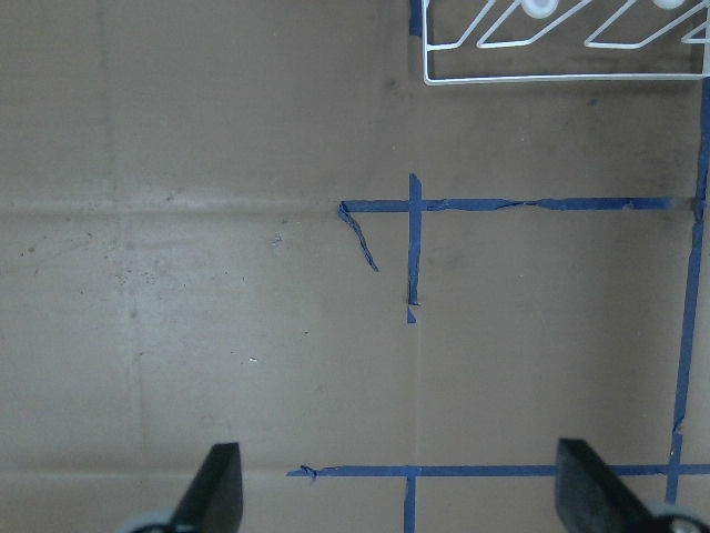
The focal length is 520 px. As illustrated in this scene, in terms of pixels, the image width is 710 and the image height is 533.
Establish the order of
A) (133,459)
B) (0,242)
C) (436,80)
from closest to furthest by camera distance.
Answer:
1. (436,80)
2. (0,242)
3. (133,459)

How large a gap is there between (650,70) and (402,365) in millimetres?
317

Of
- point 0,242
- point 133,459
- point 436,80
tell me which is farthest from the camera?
point 133,459

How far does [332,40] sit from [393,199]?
13.5 cm

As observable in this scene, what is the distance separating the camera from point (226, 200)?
17.06 inches

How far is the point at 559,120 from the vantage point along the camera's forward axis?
420 millimetres

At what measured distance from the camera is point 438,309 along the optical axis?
446 millimetres

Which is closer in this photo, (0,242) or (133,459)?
(0,242)

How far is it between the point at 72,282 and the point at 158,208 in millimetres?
101

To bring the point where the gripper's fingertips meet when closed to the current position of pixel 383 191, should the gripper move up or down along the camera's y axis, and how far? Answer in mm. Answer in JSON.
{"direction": "up", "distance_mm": 120}

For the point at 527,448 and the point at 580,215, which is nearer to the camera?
the point at 580,215

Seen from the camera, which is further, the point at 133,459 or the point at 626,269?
the point at 133,459

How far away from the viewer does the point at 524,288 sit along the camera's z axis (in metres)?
0.442

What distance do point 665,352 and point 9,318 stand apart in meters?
0.575

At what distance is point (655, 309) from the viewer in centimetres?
44.4

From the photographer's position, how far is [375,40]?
412 millimetres

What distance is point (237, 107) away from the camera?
42.1 centimetres

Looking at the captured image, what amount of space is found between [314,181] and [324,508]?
298 millimetres

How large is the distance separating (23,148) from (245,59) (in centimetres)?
20.0

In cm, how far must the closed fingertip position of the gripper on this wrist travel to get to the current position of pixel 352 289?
28.7

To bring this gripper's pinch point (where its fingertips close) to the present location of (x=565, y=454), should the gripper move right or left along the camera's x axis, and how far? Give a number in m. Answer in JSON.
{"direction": "right", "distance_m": 0.044}

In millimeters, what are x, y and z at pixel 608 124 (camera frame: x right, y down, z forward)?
(205, -116, 421)

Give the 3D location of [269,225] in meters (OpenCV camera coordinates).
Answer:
(-0.075, -0.034, 0.436)

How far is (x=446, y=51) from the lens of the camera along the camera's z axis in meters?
0.412

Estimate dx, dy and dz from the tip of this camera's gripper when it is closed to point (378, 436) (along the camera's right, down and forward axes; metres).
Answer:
(0.008, 0.096, 0.305)

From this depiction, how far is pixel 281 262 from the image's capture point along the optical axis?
0.441 metres

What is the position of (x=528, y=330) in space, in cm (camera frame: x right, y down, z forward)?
(14.9, 5.5, 44.8)
